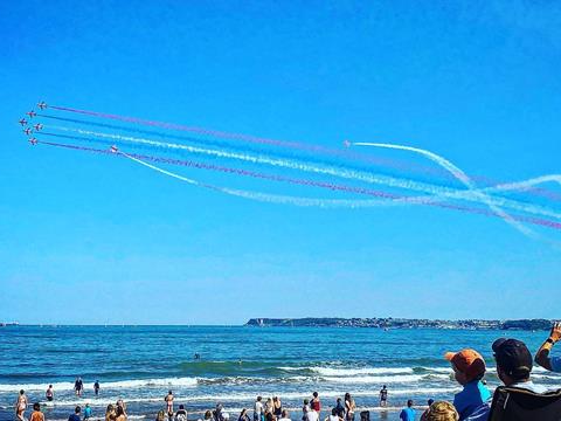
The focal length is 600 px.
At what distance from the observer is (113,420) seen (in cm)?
1100

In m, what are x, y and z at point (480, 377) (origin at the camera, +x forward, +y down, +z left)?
(3.87, 1.08, -1.29)

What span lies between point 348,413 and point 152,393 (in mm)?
16686

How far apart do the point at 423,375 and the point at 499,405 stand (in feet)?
167

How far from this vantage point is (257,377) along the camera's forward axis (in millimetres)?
48811

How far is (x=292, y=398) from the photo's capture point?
3634cm

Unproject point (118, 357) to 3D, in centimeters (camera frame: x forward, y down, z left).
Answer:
(6734, 1648, 1816)

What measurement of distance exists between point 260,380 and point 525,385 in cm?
4471

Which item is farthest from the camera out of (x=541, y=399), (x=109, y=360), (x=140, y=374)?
(x=109, y=360)

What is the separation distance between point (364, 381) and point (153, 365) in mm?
22169

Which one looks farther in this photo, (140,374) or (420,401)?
(140,374)

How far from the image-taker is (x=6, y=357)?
65490 millimetres

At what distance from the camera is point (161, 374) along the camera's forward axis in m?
49.7

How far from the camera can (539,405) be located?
294 centimetres

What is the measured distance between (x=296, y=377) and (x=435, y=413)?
47.4m

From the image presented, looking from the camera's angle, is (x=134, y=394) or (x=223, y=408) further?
(x=134, y=394)

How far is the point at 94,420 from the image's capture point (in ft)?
88.8

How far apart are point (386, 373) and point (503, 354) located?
5233 centimetres

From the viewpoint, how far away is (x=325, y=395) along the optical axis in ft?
123

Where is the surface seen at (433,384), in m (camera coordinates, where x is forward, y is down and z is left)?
(45.22, 13.11, -11.50)

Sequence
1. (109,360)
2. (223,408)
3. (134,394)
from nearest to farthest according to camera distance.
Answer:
(223,408)
(134,394)
(109,360)

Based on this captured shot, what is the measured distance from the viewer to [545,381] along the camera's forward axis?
151 feet

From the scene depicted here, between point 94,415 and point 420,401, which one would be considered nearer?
point 94,415
